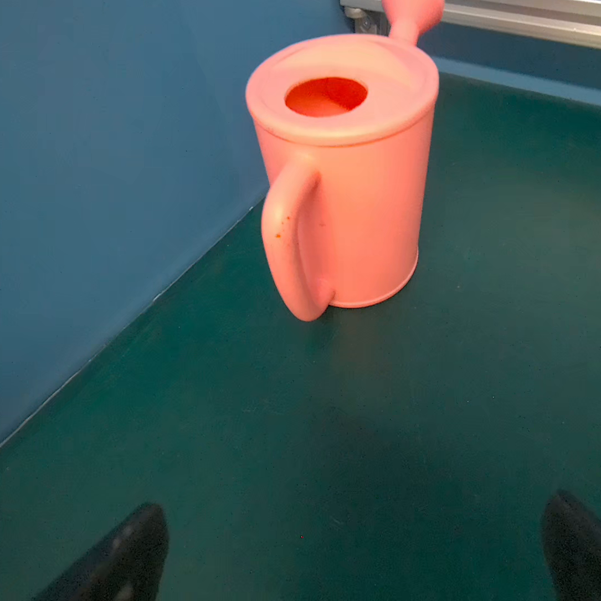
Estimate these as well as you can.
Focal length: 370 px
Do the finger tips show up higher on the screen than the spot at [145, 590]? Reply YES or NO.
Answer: YES
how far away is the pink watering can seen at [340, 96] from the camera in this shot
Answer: 19.1 cm
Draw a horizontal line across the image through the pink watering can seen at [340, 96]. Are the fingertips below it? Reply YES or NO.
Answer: YES
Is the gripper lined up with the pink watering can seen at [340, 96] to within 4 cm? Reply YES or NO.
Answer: NO
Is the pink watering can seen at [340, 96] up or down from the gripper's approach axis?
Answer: up
